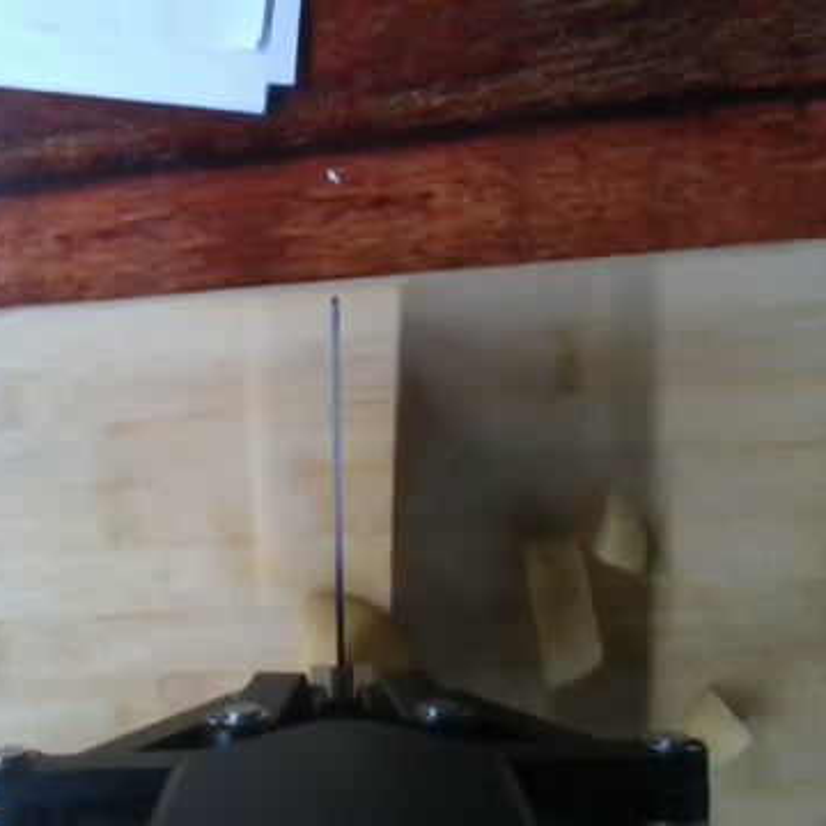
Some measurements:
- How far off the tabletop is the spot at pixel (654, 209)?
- 0 cm
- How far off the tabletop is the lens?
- 33 cm
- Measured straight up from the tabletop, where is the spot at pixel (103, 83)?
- 0 cm
